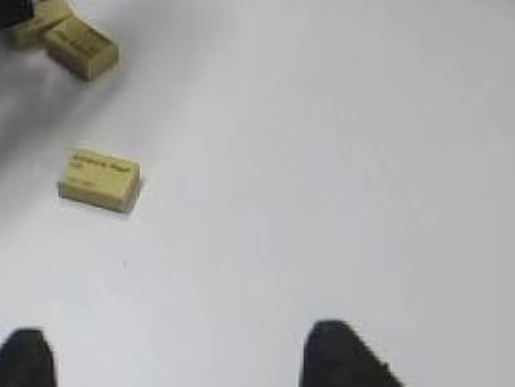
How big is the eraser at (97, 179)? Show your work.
Real size ≈ 3.1 cm
Edge pixels: (66, 171), (135, 189)
Apparent size = sqrt((135 - 66)^2 + (189 - 171)^2) = 71 px
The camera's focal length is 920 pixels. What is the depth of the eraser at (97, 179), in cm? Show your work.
Depth = focal length * real size / apparent size = 920 * 3.1 / 71 = 40.2 cm
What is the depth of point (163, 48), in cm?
44.2
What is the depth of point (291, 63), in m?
0.438
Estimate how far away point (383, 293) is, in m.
0.366
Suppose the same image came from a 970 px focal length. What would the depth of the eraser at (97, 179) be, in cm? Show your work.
Depth = focal length * real size / apparent size = 970 * 3.1 / 71 = 42.4 cm
